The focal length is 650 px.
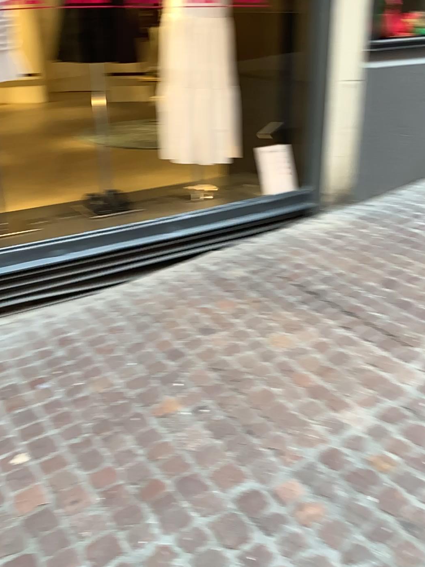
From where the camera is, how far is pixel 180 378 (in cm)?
260

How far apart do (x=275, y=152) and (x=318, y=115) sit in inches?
13.2

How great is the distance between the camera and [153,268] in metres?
3.58

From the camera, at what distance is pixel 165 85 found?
368 centimetres

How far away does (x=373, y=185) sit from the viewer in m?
4.28

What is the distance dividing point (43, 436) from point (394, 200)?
2781mm

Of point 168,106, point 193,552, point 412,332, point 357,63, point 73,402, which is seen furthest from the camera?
point 357,63

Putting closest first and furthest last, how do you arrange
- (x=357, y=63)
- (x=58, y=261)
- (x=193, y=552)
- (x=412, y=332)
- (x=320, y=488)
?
(x=193, y=552) → (x=320, y=488) → (x=412, y=332) → (x=58, y=261) → (x=357, y=63)

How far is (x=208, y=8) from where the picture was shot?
3.73 metres

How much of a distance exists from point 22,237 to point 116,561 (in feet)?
6.56

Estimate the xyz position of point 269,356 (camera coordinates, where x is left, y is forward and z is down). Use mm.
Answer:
(-234, 2679, 302)

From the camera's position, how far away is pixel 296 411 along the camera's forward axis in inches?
92.4

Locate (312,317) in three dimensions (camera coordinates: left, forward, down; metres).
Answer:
(-0.45, 2.93, 0.15)

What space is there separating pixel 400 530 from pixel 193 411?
0.86m

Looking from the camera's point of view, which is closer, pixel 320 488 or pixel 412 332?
pixel 320 488

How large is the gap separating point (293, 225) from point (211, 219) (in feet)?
1.71

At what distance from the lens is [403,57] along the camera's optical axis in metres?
4.19

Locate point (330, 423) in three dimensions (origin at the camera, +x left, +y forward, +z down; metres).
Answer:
(-0.41, 2.27, 0.49)

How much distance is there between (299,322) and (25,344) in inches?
48.8

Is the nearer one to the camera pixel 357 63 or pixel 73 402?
pixel 73 402

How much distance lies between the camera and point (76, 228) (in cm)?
355

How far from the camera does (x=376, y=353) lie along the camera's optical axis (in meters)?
2.63
